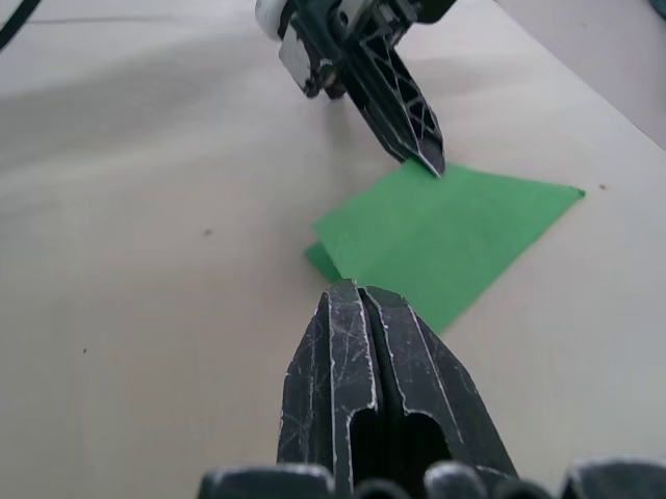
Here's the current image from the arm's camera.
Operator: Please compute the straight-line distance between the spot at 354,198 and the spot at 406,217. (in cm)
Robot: Estimated: 2.7 centimeters.
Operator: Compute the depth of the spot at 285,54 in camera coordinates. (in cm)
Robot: Maybe 21.6 centimeters.
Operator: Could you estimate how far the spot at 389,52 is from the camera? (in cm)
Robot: Looks like 19.5 centimeters.
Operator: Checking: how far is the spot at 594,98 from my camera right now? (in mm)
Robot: 297 millimeters, roughly.
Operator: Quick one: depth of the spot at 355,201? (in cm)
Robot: I'd estimate 20.0 centimeters.
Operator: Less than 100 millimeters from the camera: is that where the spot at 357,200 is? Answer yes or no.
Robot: no
